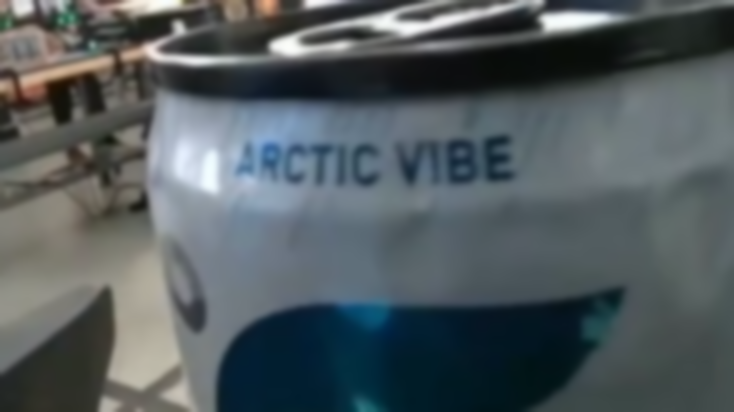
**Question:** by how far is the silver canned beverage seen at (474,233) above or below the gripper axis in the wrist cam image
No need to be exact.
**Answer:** I'd say 0.03 m up.

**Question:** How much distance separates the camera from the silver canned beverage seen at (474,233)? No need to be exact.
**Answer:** That's 0.05 m.

